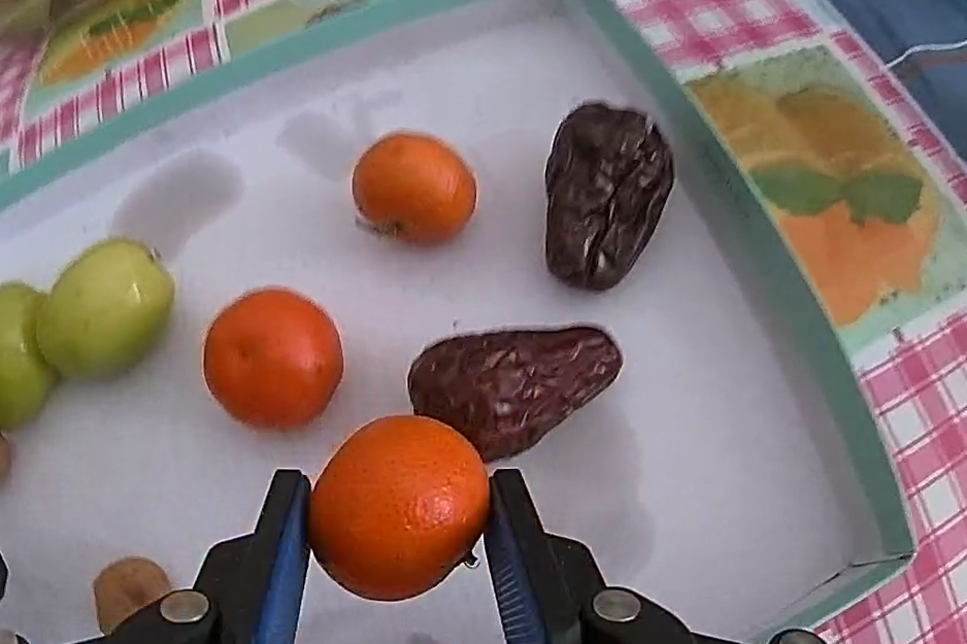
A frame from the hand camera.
Calling sorted(objects, key=lambda o: o.y) on pixel coordinates with y pointing down, which is first, the dark date @ <505, 387> or the orange @ <402, 499>?
the dark date
To spot the tray @ <729, 480> near the beginning of an edge-to-edge sweep of the photo, should the sweep begin at the right or left edge?
right
